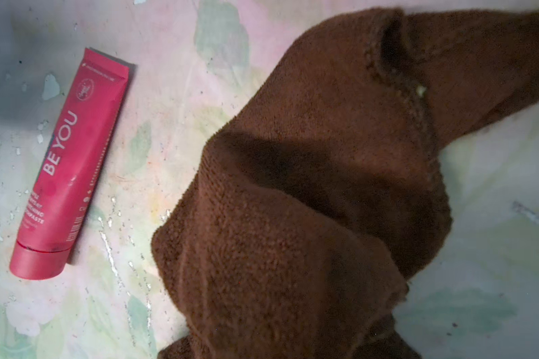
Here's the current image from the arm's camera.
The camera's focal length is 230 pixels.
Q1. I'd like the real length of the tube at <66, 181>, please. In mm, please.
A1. 154 mm

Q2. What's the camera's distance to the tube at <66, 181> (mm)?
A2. 154 mm

